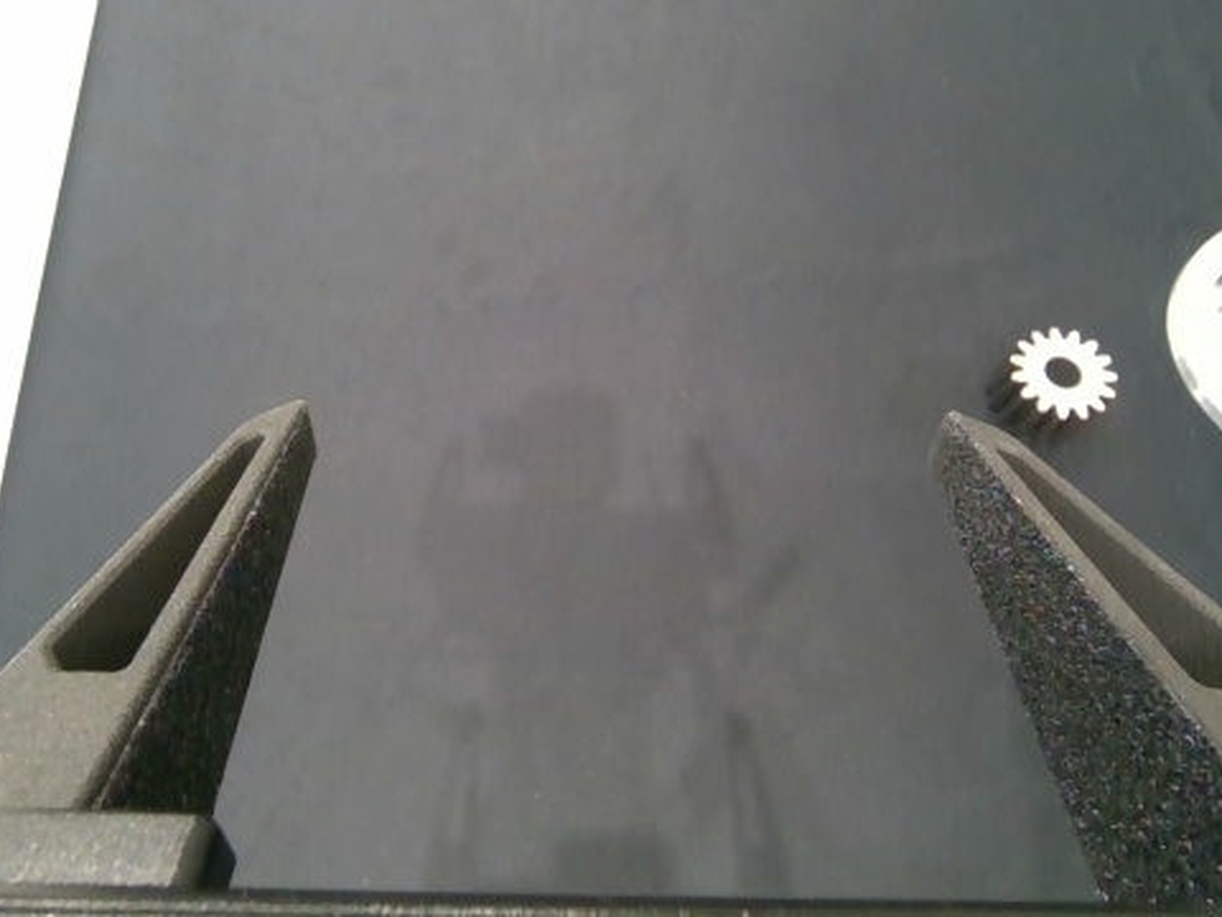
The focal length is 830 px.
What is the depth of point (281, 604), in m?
0.35
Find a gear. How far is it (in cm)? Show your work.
Position in the image: (1055, 383)
Edges: (999, 378), (1116, 378)
Size in the image = 1116 - 999 = 117 px
True size ~ 4.6 cm
Distance from the camera = focal length * true size / size in the image = 830 * 4.6 / 117 = 32.6 cm
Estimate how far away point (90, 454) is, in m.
0.38
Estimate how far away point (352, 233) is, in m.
0.41
